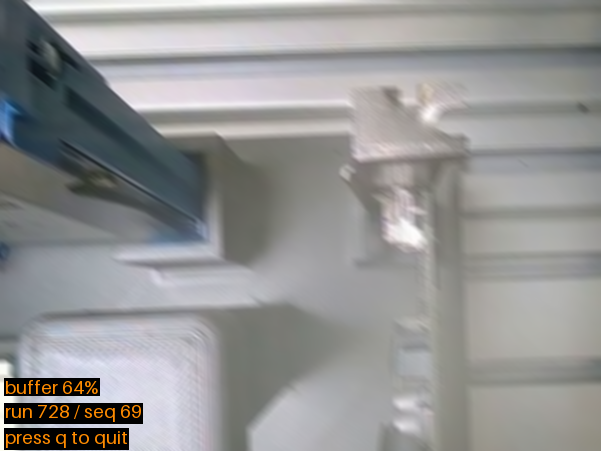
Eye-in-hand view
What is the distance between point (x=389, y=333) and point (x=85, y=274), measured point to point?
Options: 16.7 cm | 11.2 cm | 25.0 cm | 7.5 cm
11.2 cm
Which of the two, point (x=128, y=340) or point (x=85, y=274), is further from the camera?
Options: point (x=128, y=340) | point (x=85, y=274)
point (x=85, y=274)
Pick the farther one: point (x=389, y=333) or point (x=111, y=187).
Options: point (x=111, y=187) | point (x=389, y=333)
point (x=389, y=333)
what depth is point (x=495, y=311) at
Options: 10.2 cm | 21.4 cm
21.4 cm
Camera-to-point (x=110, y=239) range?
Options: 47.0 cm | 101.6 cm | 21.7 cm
21.7 cm
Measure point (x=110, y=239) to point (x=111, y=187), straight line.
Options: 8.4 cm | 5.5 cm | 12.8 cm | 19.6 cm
8.4 cm
